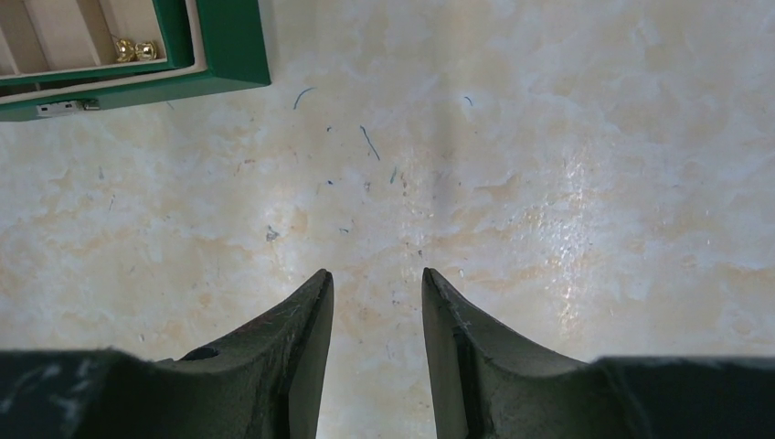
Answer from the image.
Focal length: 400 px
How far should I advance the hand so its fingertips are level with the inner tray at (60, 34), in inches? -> 5.9 inches
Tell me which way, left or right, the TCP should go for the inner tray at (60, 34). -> left
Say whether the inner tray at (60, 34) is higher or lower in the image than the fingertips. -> higher
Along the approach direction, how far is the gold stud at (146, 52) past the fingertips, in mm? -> 136 millimetres
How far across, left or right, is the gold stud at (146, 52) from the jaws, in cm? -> 13.2 centimetres left
